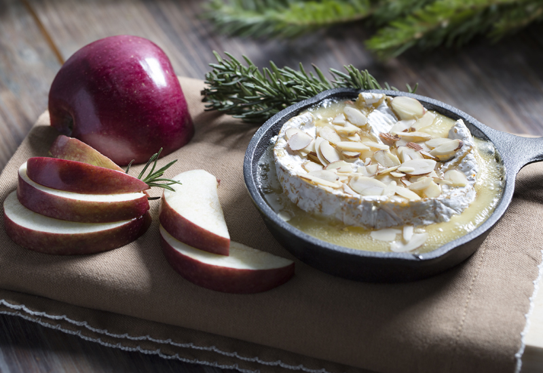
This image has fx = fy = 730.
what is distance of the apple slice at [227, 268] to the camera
Approximately 0.351 meters
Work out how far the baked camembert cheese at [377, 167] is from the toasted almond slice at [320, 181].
Approximately 0.034 meters
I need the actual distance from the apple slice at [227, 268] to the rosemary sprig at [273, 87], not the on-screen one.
Approximately 0.138 meters
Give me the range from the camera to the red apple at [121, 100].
Approximately 0.418 meters
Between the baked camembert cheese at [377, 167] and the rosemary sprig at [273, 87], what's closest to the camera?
The baked camembert cheese
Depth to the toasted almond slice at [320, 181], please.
Approximately 0.356 meters
